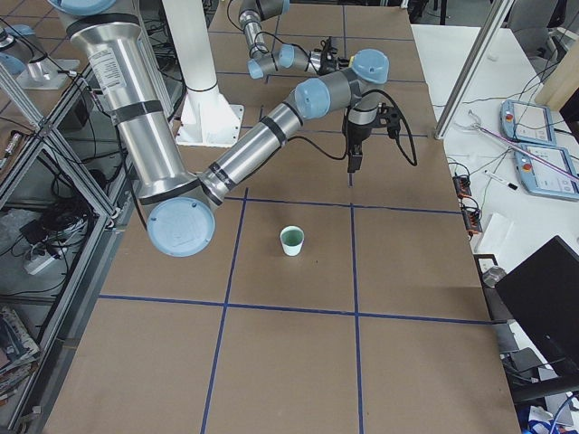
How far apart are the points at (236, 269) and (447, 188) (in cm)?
85.3
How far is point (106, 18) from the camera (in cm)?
51.9
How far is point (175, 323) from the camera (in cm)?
99.1
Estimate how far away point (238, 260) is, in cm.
111.2
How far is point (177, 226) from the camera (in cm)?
60.2
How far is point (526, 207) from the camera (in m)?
1.360
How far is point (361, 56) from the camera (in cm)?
67.1
